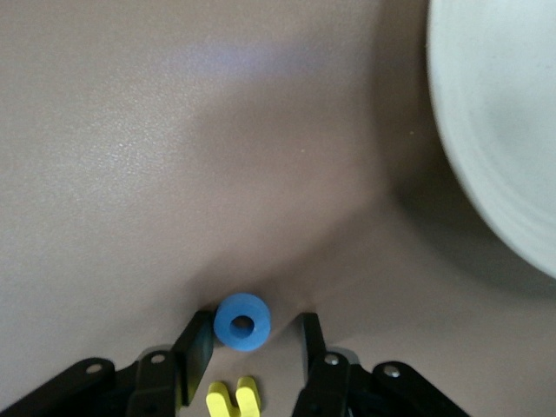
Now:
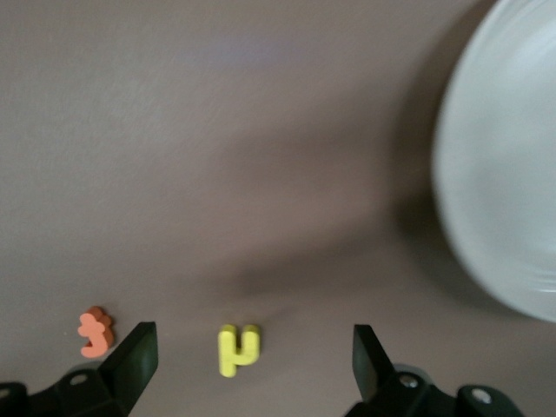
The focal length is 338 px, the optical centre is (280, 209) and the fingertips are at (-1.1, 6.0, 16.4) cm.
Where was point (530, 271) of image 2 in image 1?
out of view
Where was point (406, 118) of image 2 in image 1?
[381, 67]
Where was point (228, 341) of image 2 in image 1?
[220, 406]
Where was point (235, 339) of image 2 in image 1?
[227, 400]
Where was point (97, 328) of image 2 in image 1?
out of view
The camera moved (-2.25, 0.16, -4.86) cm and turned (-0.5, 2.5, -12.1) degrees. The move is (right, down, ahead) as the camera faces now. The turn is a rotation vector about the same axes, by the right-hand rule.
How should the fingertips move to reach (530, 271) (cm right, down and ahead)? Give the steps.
Same point in image 1: out of view, so can't triangulate
Depth by eye ~ 19.1 cm
Right of the camera ~ 14.4 cm
Down from the camera ~ 3.5 cm
Offset = (right, down, depth) - fingertips = (14.4, 3.5, 19.1) - (-1.1, 6.0, 16.4) = (15.5, -2.5, 2.7) cm
If I closed now, would that point be between the fingertips? no
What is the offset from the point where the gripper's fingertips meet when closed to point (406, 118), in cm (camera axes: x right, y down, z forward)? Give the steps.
Same point in image 1: (381, 67)
Lens distortion: small
Without the rotation = (381, 67) rotated by (0.5, -2.5, 12.1) degrees = (393, 88)
Shift in y = 88 - 118 = -30 px
Pixels from centre = 88 - 209 = -121 px
Depth = (focal length * move down - pixels from centre * move ahead) / shift = (338 * 0.16 - (-121) * (-4.86)) / (-30) = (54.08 - 588.06) / (-30) = -533.98 / (-30) = 17.8 cm
Right of the camera = (x - centre x) * depth / focal length = (406 - 280) * 17.8 / 338 = 6.6 cm
Down from the camera = (y - centre y) * depth / focal length = (118 - 209) * 17.8 / 338 = -4.8 cm
Offset = (right, down, depth) - fingertips = (6.6, -4.8, 17.8) - (-1.1, 6.0, 16.4) = (7.7, -10.8, 1.4) cm
If I closed now, would that point be between the fingertips? no
